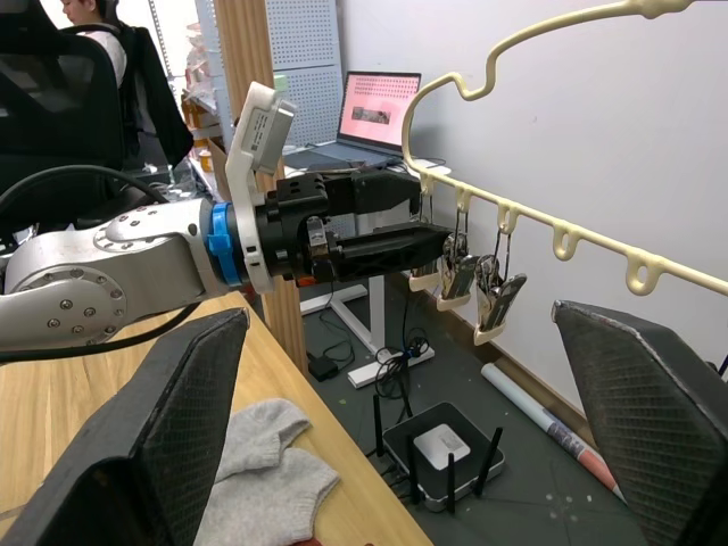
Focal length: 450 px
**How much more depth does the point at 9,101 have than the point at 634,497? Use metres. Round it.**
0.89 m

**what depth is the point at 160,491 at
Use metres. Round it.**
0.06 m

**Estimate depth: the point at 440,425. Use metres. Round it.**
1.12 m

